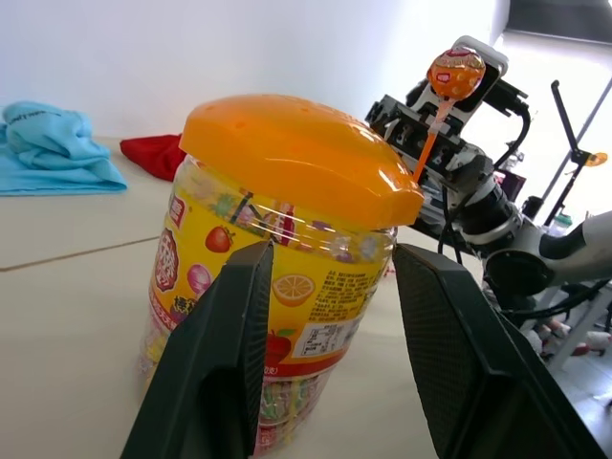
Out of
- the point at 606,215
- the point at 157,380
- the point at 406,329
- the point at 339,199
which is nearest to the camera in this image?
the point at 157,380

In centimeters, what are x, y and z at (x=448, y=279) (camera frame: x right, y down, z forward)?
(2.8, 1.0, 7.4)

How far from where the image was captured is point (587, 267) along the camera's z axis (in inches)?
15.68

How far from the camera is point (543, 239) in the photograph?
0.422 meters

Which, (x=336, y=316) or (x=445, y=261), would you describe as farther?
(x=336, y=316)

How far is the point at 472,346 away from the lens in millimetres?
61

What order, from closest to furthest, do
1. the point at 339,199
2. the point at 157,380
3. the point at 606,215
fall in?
the point at 157,380, the point at 339,199, the point at 606,215

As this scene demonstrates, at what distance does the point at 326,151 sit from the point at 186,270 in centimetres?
8.0

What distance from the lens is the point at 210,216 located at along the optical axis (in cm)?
15.7

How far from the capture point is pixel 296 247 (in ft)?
0.501

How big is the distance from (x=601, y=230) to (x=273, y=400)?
397 millimetres

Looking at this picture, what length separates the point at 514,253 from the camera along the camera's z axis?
407 mm

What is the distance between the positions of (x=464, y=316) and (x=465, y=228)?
0.372 m

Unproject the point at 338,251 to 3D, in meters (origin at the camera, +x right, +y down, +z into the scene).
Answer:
(0.013, 0.009, 0.157)

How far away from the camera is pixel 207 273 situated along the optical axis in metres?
0.164

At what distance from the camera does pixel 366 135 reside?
0.174 metres

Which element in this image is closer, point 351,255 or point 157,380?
point 157,380

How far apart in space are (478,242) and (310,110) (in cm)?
31.1

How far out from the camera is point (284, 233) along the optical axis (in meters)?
0.152

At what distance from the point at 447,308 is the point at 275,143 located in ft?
0.332

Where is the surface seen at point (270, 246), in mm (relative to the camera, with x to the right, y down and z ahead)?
(-10, 4, 104)

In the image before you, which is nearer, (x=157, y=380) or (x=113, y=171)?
(x=157, y=380)

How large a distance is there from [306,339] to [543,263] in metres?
0.349
